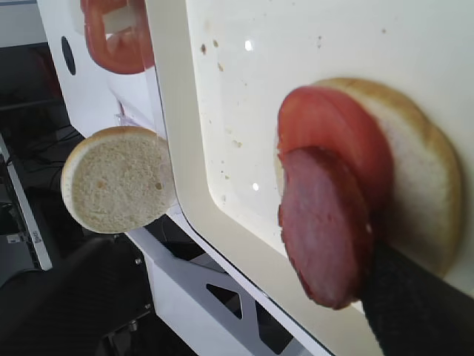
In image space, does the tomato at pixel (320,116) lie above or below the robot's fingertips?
above

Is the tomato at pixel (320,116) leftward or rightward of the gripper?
right

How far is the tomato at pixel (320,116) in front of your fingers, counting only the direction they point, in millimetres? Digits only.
33

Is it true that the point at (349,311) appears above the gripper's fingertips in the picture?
no

